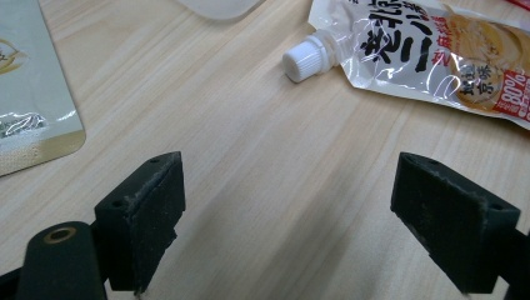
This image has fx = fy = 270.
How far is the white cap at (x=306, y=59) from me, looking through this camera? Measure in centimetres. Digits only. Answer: 14.1
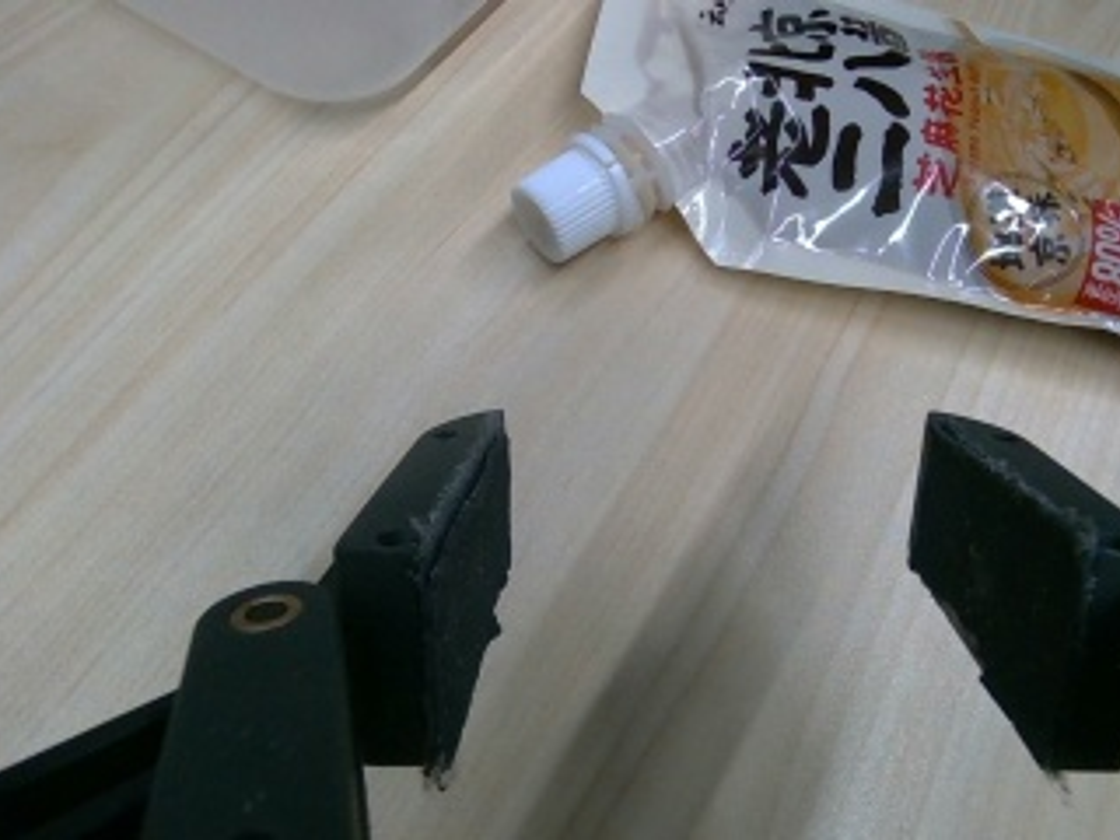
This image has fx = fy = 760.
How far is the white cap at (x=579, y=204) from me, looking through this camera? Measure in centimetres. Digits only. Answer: 14.5
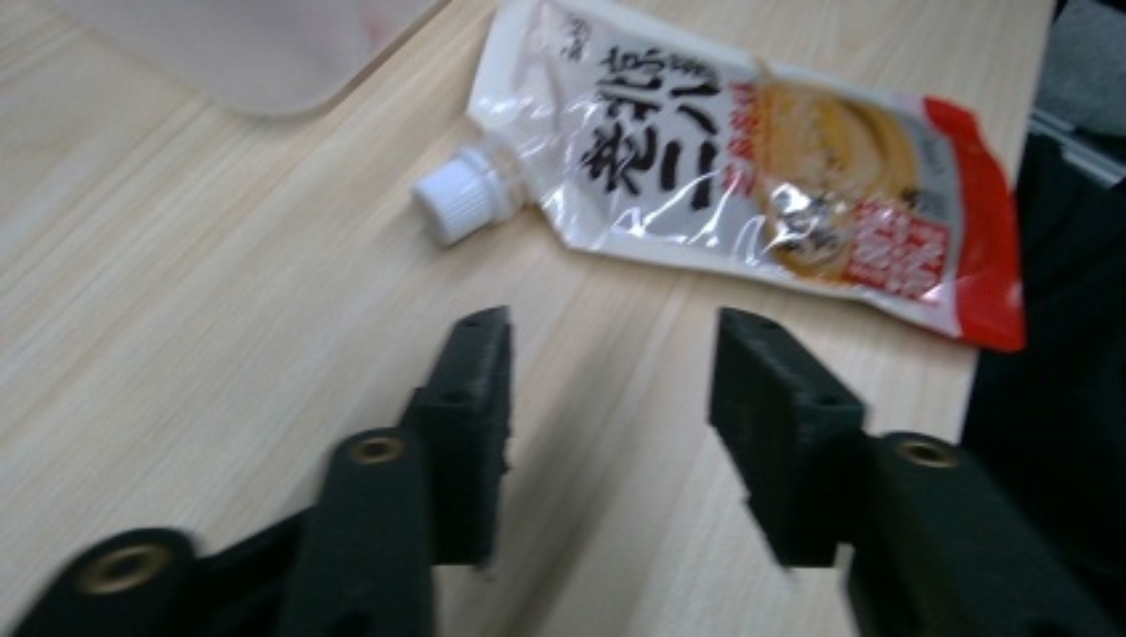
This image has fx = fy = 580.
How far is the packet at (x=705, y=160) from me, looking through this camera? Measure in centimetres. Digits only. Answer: 15.3
